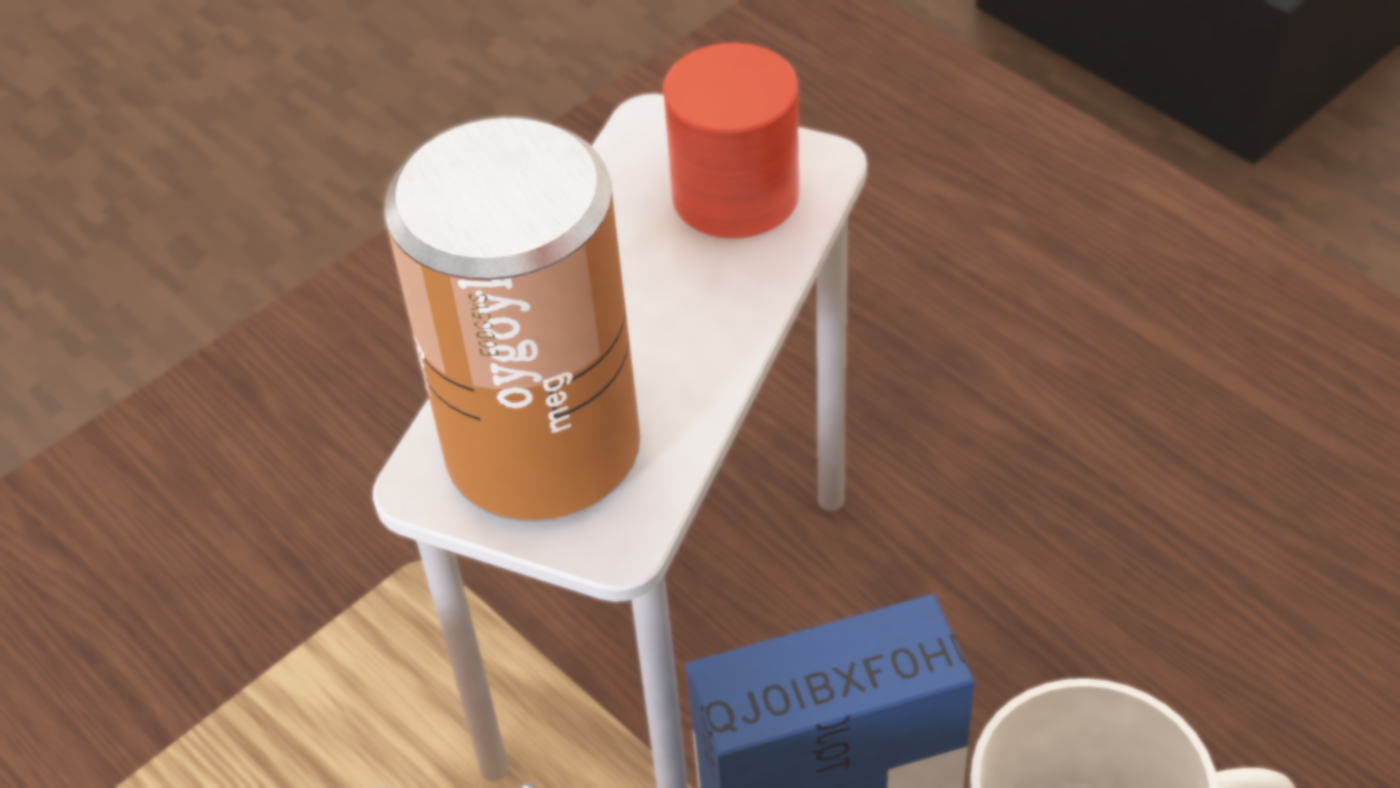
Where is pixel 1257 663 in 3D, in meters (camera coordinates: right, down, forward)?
(0.236, 0.114, 0.813)

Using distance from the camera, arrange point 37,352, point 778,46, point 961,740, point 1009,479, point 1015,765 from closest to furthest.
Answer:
point 961,740 → point 1015,765 → point 1009,479 → point 778,46 → point 37,352

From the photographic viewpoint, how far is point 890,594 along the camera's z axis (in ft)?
2.772

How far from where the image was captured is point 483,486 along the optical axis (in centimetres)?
61.4

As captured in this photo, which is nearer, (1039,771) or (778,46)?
(1039,771)

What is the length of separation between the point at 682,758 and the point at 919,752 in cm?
12.1

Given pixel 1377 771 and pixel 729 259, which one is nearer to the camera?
pixel 729 259

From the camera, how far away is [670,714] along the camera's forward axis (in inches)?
27.34

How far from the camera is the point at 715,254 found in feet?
2.302

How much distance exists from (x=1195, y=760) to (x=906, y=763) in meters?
0.133

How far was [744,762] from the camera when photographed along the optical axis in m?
0.605

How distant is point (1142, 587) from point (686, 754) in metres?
0.214

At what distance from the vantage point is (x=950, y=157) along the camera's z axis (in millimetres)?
1024

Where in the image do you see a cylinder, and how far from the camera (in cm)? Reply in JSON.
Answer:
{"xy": [733, 140], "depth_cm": 66.8}

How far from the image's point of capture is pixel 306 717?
0.818 meters

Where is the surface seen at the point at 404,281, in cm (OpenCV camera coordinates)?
(-8.6, -3.3, 55.9)

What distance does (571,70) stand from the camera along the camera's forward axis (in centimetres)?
248.9

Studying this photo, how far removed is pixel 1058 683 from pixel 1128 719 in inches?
1.29
